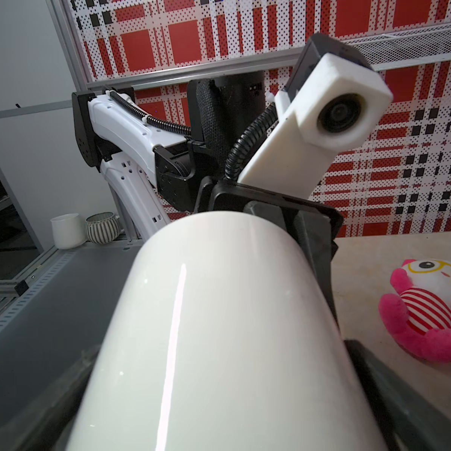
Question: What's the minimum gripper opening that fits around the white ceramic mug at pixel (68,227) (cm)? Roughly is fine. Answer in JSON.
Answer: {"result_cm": 10}

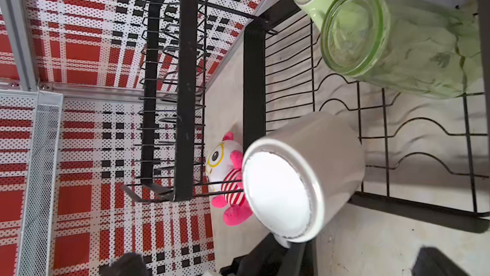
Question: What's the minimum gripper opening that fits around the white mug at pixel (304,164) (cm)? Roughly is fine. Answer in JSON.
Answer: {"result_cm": 11}

